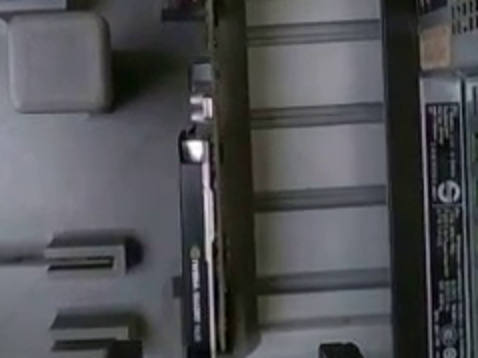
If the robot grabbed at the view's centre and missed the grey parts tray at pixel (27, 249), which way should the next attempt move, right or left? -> left
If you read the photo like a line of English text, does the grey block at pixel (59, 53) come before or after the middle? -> before
